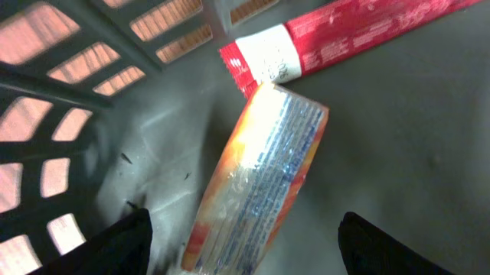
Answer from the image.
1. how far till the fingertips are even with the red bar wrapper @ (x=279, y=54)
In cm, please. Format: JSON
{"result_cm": 6.0}
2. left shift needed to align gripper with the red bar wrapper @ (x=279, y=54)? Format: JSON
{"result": false}
